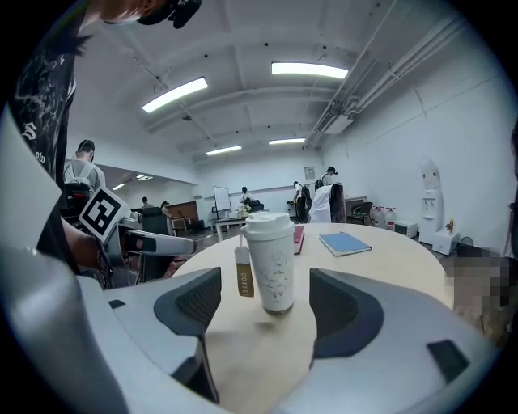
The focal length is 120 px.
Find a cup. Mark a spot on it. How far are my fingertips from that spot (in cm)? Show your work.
Where the fingertips would meet: at (254, 266), depth ≈ 10.7 cm
Cup: at (269, 260), depth ≈ 17.9 cm
Forward = object depth − fingertip depth = 17.9 − 10.7 = 7.2 cm
Right of the fingertips ≈ 1.8 cm
Down from the fingertips ≈ 2.5 cm
Distance = √(forward² + right² + down²) = √(7.2² + 1.8² + 2.5²) = 7.8 cm
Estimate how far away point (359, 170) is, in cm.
287.0
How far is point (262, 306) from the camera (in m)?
0.22
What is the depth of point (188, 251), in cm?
16.2
